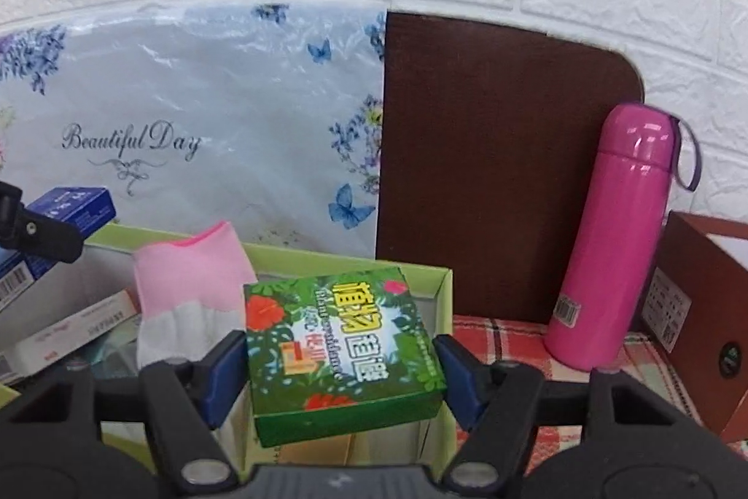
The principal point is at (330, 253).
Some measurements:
pos of the pink flask relative to cam, x right, y down, z forward, in centimeters
20.4, -4.5, 26.3
